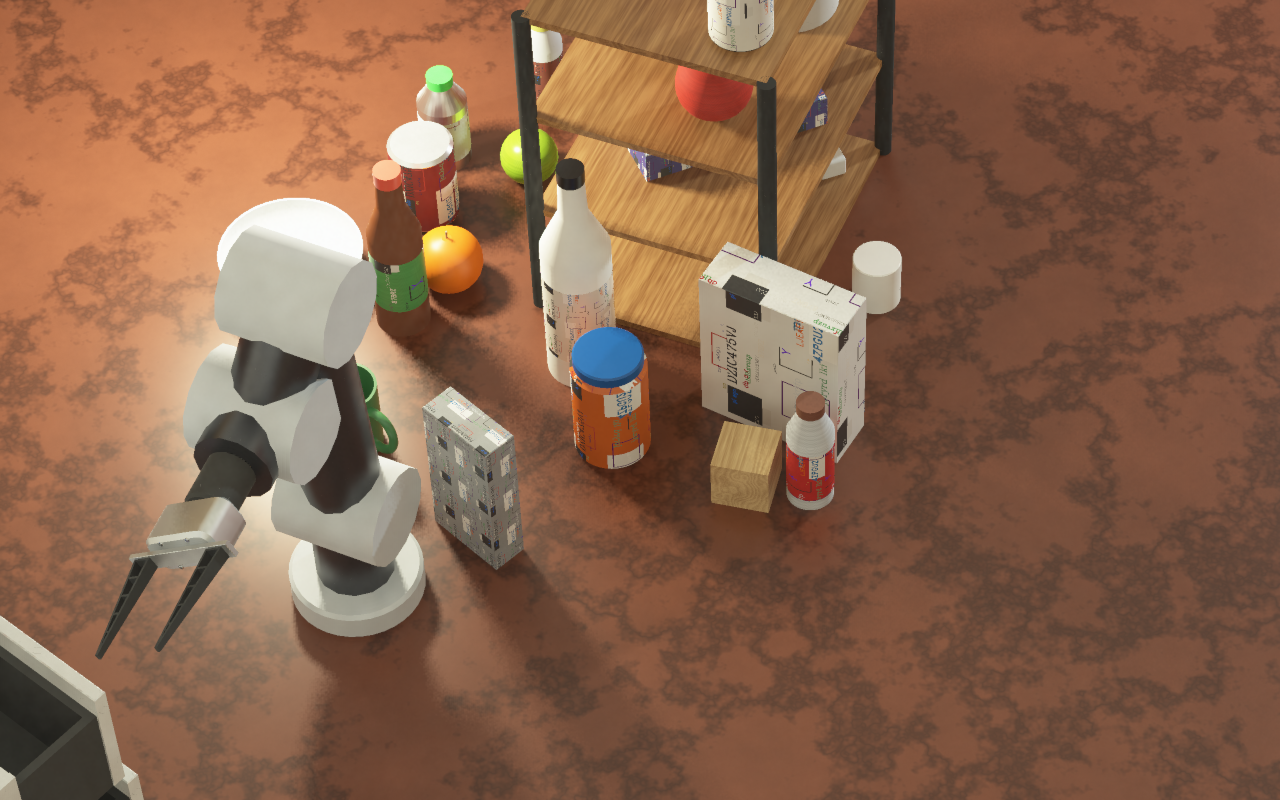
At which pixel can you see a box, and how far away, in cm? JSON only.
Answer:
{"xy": [473, 477], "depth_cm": 379.6}

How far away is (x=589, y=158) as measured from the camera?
406.0 cm

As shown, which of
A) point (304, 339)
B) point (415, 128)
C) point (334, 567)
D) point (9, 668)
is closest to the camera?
point (9, 668)

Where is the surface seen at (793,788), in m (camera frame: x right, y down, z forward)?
(0.151, 0.383, 3.697)

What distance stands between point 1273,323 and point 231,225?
1.150 m

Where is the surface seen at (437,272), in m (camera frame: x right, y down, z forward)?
(-0.221, -0.139, 4.093)

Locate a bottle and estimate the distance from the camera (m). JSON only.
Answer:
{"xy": [397, 256], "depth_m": 4.004}

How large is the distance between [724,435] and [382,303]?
42.4 cm

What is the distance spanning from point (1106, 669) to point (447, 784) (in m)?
0.674

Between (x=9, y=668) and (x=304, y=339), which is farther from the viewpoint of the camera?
(x=304, y=339)

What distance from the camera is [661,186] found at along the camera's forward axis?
13.220ft

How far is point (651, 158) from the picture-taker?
4010 millimetres

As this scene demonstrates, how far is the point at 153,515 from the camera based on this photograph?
3.949 meters

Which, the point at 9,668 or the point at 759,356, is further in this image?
the point at 759,356

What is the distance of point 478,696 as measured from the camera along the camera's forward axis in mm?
3782

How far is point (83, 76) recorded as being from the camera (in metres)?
4.382

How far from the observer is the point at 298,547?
3870mm

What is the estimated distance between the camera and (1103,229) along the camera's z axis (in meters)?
4.172

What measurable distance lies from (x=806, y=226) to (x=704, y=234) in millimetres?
229
